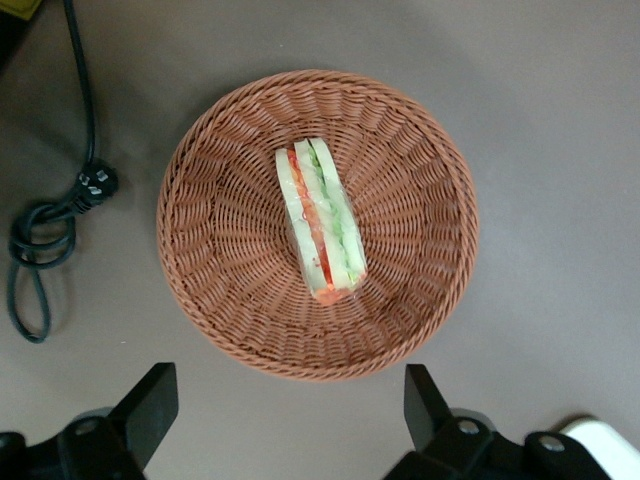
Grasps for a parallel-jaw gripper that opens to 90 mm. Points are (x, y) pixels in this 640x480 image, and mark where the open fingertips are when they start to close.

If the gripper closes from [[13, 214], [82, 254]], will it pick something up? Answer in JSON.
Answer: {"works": true}

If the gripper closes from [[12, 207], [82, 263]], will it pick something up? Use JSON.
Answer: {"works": true}

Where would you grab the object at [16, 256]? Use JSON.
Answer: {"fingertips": [[47, 187], [92, 225]]}

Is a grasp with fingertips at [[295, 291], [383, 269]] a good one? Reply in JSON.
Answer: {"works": true}

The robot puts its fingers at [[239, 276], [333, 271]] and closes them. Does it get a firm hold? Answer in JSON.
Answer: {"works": false, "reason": "finger_hits_object"}

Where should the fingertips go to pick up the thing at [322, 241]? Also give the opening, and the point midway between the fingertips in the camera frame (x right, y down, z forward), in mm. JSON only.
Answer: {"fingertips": [[287, 257], [374, 230]], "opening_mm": 72, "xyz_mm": [6, -1, 306]}

